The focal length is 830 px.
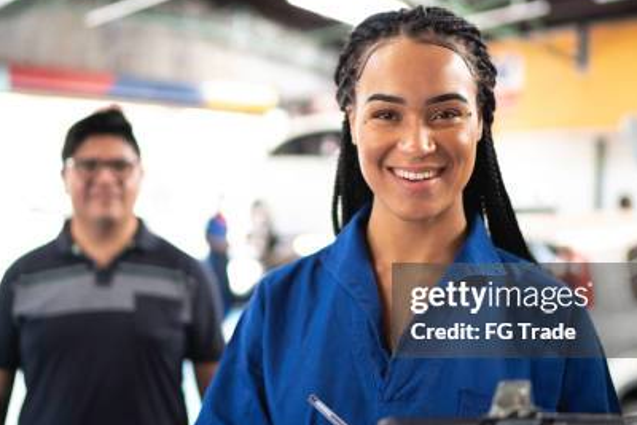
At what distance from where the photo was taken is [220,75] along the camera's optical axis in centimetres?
1350

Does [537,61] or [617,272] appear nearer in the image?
[617,272]

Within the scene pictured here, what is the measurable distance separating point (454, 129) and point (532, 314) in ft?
0.87

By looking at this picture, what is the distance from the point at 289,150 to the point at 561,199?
545 centimetres

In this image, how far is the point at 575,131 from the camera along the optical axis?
12022 millimetres

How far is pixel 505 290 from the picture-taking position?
1.13m

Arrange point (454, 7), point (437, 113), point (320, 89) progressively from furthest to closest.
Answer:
1. point (320, 89)
2. point (454, 7)
3. point (437, 113)

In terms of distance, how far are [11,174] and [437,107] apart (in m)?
11.6

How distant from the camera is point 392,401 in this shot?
1.05 meters

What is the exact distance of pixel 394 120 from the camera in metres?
1.09

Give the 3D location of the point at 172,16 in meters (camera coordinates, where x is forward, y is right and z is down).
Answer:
(12.16, -2.16, -2.90)

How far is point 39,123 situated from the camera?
38.1 ft

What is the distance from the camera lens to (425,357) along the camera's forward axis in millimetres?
1066

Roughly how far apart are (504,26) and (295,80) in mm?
4038

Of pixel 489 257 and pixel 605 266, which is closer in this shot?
pixel 489 257

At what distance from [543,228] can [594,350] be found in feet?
10.8

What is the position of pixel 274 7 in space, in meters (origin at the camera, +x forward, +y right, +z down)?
(13.30, -0.71, -3.32)

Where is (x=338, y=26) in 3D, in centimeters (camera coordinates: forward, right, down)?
(1342, 32, -304)

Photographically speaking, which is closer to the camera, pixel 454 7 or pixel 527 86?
pixel 454 7

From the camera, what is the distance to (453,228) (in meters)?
1.17

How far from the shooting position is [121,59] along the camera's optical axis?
1229 cm

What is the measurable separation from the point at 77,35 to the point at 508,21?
6.08 metres

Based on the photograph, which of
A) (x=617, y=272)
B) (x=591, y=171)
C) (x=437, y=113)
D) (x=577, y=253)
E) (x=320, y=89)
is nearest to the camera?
(x=437, y=113)
